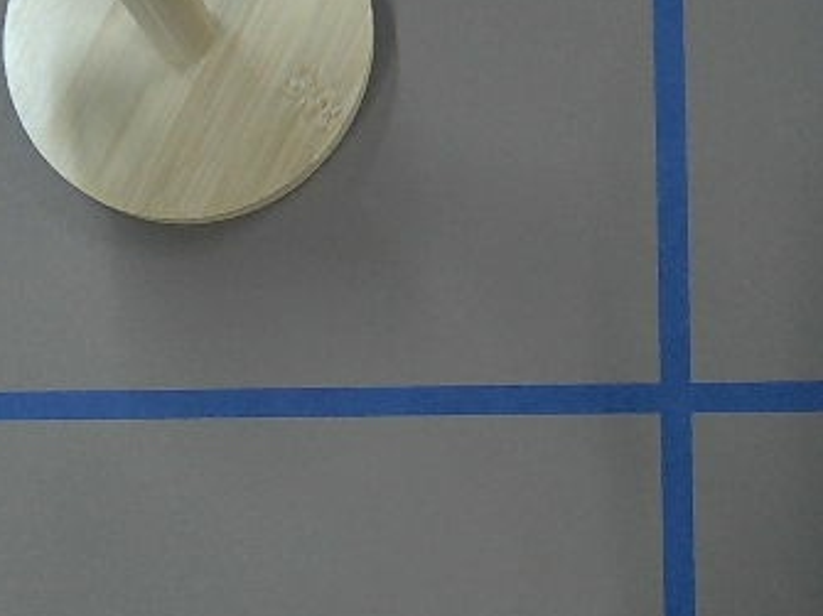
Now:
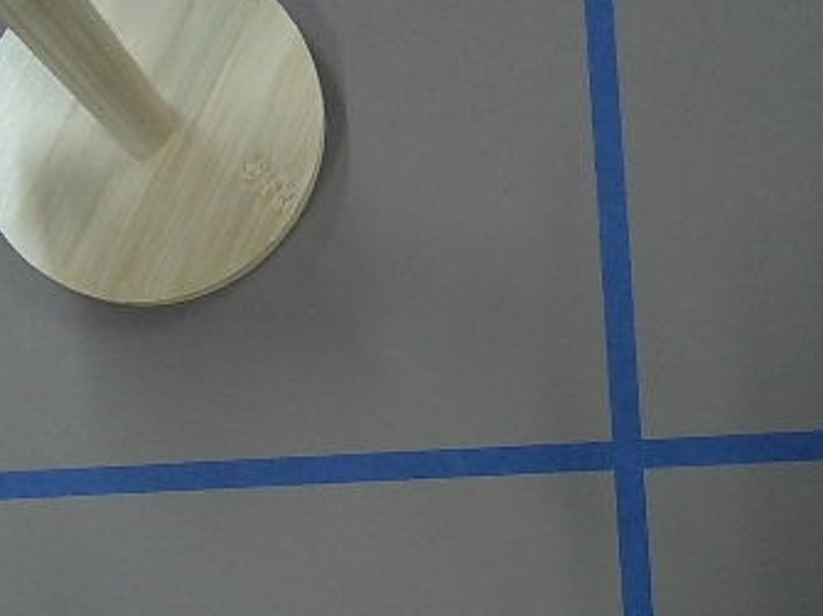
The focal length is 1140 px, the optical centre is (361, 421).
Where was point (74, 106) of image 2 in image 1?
[115, 9]
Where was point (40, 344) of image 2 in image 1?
[68, 261]
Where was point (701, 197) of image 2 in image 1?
[764, 132]
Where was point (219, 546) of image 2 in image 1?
[248, 476]
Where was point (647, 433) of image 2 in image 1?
[696, 376]
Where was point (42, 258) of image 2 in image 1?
[74, 170]
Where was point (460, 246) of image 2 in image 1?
[510, 174]
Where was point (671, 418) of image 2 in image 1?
[722, 362]
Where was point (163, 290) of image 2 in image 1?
[199, 208]
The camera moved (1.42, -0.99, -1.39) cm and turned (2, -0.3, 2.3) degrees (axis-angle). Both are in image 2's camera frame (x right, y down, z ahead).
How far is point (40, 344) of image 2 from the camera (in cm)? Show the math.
Same point in image 1: (68, 261)
Lens distortion: small
Corrected for the turn = (68, 261) rotated by (-2, 0.3, -2.3) degrees = (70, 313)
Disparity in y = 313 - 344 = -31 px
Pixels from centre = 313 - 421 = -108 px
Depth = (focal length × move down - pixels from centre × move ahead) / disparity = (1140 × (-0.99) - (-108) × (-1.39)) / (-31) = (-1128.6 - 150.12) / (-31) = -1278.72 / (-31) = 41.2 cm
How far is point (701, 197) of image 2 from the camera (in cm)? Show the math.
Same point in image 1: (764, 132)
Lens distortion: small
Corrected for the turn = (764, 132) rotated by (-2, 0.3, -2.3) degrees = (756, 158)
Disparity in x = 756 - 701 = 55 px
Pixels from centre = 756 - 361 = 395 px
Depth = (focal length × move right - pixels from centre × move ahead) / disparity = (1140 × 1.42 - 395 × (-1.39)) / 55 = (1618.8 - (-549.05)) / 55 = 2167.85 / 55 = 39.4 cm
